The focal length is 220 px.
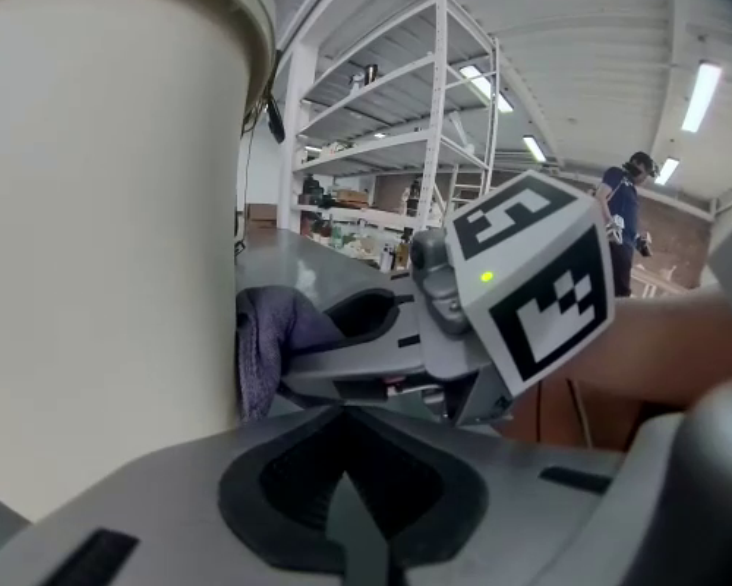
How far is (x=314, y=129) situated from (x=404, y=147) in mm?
1394

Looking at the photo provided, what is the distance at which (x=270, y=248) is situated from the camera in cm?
145.1

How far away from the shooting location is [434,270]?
0.402 ft

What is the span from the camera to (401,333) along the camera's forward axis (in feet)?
0.374

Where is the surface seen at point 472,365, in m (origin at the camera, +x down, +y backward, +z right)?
(0.031, -0.091, 0.047)

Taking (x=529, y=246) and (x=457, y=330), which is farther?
(x=457, y=330)

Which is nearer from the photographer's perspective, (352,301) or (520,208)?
(520,208)

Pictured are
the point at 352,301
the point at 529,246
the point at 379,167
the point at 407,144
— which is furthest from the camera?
the point at 379,167

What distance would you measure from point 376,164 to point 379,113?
1.413 feet

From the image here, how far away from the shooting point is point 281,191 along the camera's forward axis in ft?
7.684

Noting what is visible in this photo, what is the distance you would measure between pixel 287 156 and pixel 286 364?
8.956 feet

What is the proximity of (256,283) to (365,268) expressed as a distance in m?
0.599

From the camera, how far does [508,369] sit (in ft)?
0.276

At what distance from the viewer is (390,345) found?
111 millimetres

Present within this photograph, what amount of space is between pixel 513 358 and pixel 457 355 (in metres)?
0.024

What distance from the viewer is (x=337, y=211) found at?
1.593 m

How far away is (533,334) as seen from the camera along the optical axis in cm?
7.6

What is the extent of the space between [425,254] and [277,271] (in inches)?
38.88

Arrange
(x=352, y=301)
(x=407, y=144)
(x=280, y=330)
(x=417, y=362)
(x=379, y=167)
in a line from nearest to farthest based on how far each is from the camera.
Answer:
(x=417, y=362)
(x=280, y=330)
(x=352, y=301)
(x=407, y=144)
(x=379, y=167)

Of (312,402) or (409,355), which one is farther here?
(312,402)

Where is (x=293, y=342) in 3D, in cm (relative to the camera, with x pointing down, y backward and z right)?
(3.0, -12.8, -4.4)

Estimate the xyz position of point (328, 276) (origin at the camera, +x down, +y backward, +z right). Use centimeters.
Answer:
(-8.0, -102.5, -17.5)

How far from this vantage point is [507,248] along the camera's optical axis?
0.251 ft
